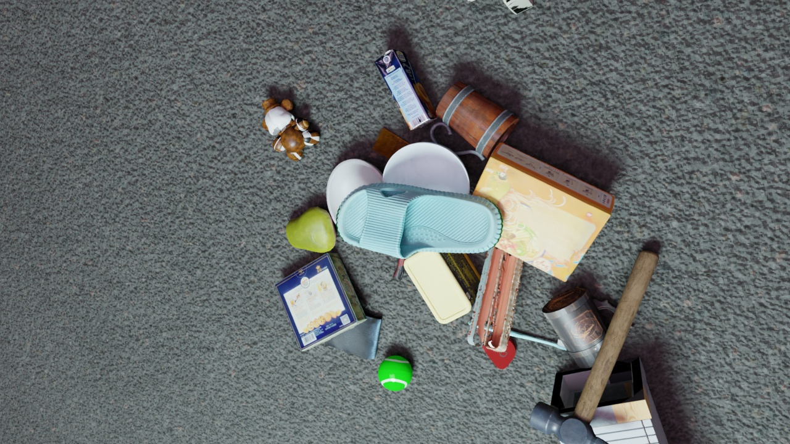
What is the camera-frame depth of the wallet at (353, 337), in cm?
110.8
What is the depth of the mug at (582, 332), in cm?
92.5
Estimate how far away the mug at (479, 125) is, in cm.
91.7
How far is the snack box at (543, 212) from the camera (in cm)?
89.7
